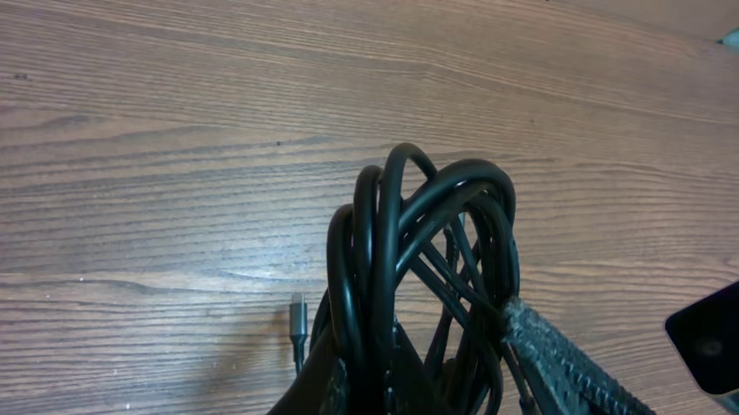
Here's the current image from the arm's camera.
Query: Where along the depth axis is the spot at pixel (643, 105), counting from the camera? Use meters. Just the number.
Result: 0.524
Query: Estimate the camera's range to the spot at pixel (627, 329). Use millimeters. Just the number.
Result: 386
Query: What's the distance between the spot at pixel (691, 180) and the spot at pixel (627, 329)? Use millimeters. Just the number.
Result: 262
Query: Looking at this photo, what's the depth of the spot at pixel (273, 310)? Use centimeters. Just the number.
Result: 28.2
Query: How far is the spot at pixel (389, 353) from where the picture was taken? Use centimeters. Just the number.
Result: 7.5
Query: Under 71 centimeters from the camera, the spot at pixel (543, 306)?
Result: Yes
